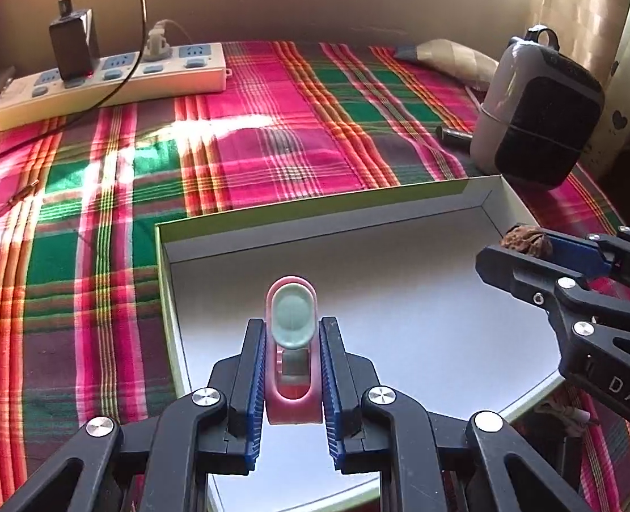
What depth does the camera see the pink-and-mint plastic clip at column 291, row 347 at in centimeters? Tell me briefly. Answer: Estimated at 10.4 cm.
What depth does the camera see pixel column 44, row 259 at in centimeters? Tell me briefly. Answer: Estimated at 16.9 cm.
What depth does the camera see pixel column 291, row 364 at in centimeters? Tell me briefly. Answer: Estimated at 10.2 cm.
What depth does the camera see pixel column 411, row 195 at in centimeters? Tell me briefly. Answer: Estimated at 21.2 cm.
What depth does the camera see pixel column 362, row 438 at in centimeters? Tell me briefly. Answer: Estimated at 6.9 cm.
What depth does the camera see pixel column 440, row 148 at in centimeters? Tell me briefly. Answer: Estimated at 30.2 cm.
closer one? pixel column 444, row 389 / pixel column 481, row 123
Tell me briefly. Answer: Pixel column 444, row 389.
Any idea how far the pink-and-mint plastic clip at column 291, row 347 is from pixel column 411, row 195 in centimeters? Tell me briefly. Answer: Around 14.3 cm, point to point.
